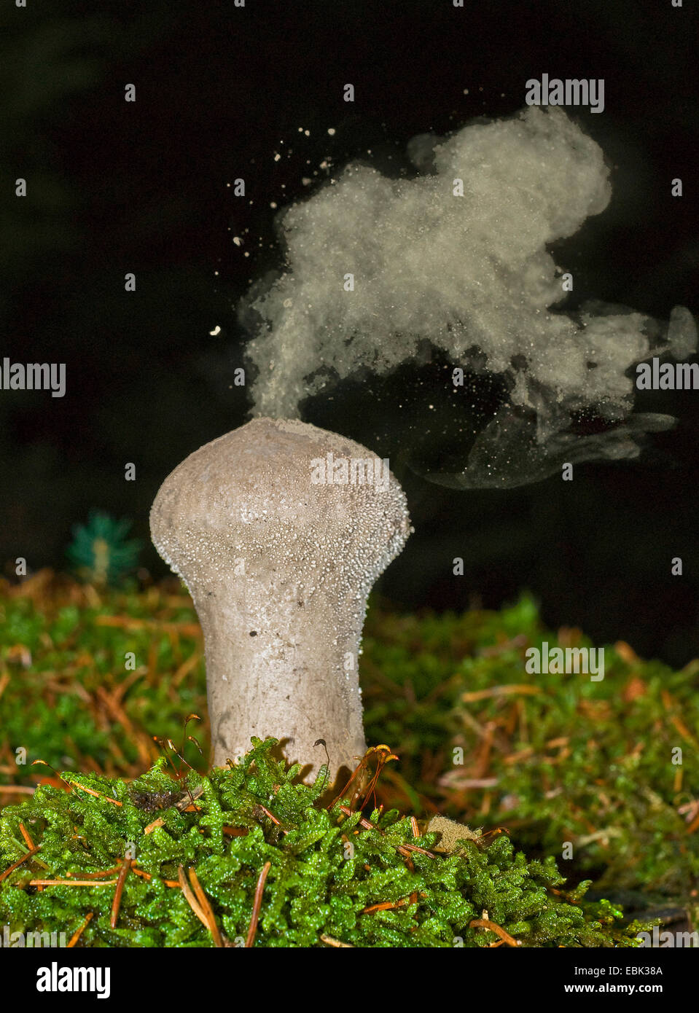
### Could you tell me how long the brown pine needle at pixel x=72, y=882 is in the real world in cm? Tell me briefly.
It's about 1.4cm long.

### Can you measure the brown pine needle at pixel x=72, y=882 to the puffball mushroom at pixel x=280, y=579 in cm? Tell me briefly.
Best guess: 6.3cm.

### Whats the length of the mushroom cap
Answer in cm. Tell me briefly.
Approximately 4.6cm.

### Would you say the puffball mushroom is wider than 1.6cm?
Yep.

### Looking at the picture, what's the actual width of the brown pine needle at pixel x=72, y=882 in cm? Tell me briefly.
0.1cm wide.

